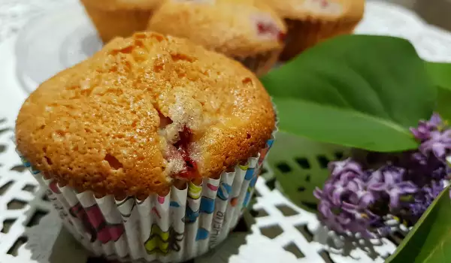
Measure how far the green leaf seen at 354,92 and the flower cluster seen at 387,185 are from each other.
A: 4 cm B: 2 cm
A: 4 cm
What depth does the camera see the green leaf seen at 354,92 at?
A: 10 cm B: 21 cm
B: 21 cm
At what distance from the camera does the flower cluster appear?
A: 9 cm B: 19 cm C: 42 cm
B: 19 cm
